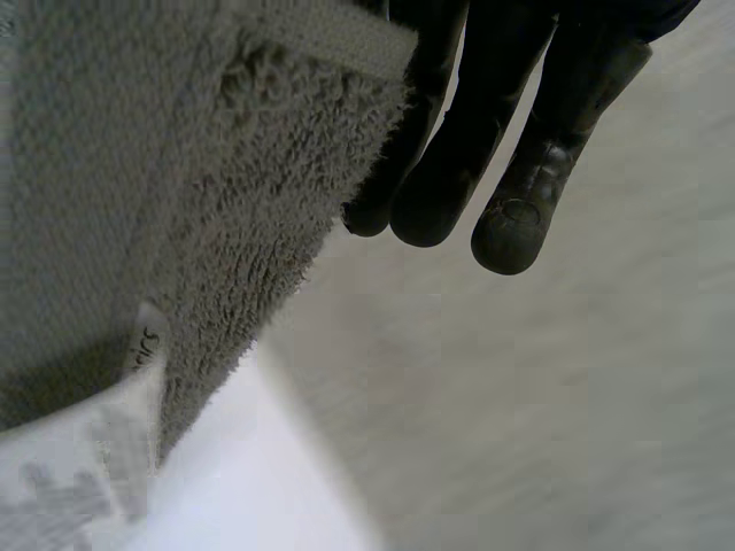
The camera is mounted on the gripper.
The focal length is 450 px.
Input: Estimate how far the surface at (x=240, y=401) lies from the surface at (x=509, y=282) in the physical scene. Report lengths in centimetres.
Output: 34.4 cm.
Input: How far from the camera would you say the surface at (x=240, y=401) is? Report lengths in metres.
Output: 0.510 m.
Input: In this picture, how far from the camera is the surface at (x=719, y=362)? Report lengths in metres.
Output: 0.497 m.
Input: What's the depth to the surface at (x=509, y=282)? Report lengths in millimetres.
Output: 549 mm.
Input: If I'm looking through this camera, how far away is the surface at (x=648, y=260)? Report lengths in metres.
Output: 0.504 m.
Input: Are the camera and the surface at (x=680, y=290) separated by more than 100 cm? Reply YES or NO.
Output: NO.
